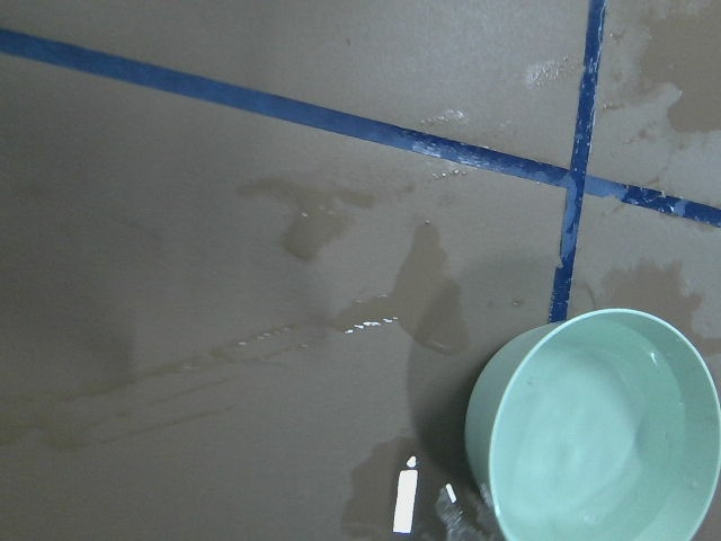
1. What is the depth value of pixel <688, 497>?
~241 mm.
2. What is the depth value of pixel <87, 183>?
~215 mm.
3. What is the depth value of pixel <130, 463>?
~216 mm.
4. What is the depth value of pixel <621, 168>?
~281 mm.
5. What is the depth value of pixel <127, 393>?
~217 mm.
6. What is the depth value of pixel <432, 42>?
~254 mm.
